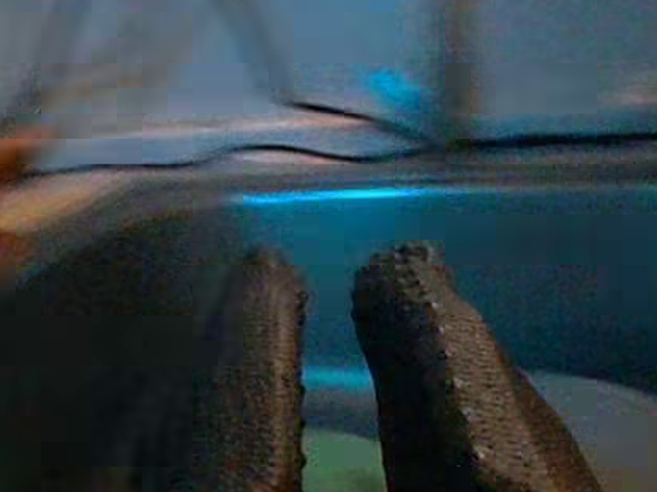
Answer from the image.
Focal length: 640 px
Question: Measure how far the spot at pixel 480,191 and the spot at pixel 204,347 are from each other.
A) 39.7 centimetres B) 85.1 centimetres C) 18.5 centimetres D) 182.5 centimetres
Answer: A

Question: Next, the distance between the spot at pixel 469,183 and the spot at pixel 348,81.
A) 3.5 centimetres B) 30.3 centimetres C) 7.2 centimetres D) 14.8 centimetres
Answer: D

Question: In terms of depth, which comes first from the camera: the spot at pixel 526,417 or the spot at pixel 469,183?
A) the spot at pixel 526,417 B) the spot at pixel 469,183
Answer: A

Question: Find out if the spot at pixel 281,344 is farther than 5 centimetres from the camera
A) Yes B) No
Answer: A

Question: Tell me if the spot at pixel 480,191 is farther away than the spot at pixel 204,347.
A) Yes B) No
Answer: A

